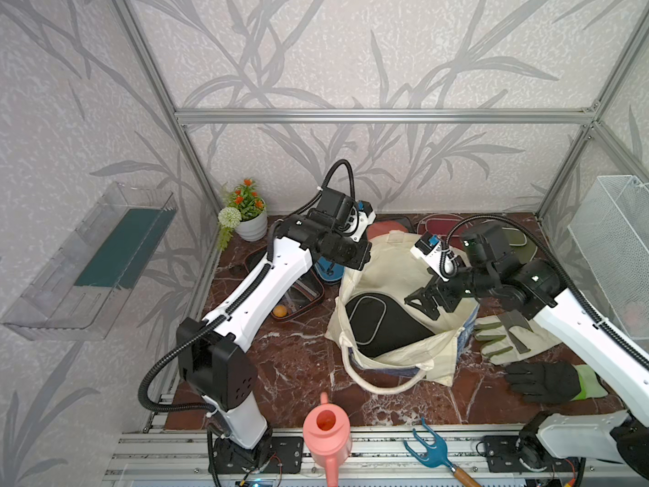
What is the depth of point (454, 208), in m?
1.254
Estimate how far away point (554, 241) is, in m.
1.210
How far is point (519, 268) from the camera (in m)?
0.550
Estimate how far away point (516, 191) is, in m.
1.211
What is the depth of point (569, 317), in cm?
45.9
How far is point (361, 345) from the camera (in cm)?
86.3
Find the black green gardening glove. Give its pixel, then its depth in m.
(540, 382), 0.839 m
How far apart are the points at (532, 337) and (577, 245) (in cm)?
27.4
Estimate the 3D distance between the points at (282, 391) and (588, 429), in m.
0.647
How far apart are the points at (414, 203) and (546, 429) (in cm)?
80.6
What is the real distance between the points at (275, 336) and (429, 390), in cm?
43.6
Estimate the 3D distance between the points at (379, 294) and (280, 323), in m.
0.294
